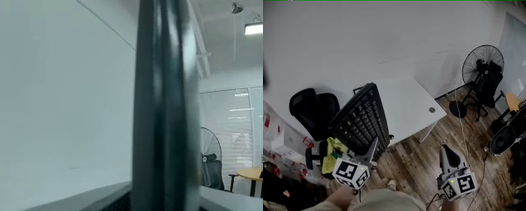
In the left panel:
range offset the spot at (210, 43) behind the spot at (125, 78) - 156 cm
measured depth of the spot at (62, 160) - 64 cm
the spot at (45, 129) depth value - 59 cm
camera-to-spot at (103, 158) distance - 86 cm
